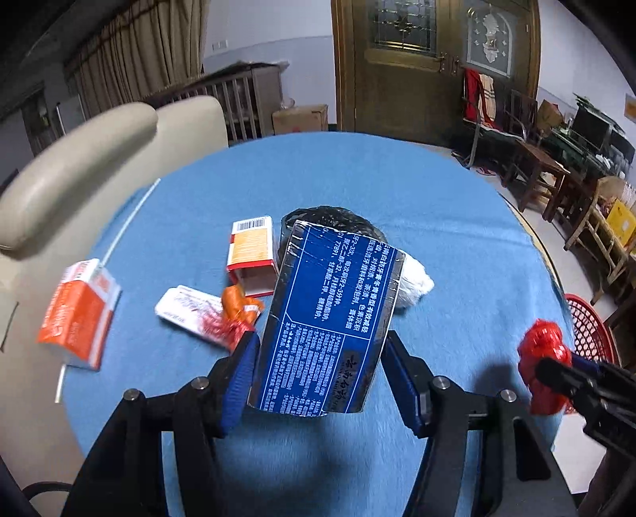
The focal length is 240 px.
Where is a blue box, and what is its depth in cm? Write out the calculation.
Location: (338, 280)
Edge pixels: (269, 312), (383, 341)
Span in the image = sqrt((383 - 269)^2 + (341 - 312)^2) = 118 px
True span: about 5.2 cm
Distance from the camera = focal length * true span / span in the image = 240 * 5.2 / 118 = 10.6 cm
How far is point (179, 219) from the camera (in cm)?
37.3
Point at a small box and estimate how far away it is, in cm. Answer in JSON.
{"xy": [253, 266], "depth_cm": 22.5}
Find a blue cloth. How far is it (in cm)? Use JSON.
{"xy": [334, 465], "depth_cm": 14.5}
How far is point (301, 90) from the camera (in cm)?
196.3
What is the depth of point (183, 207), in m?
0.398
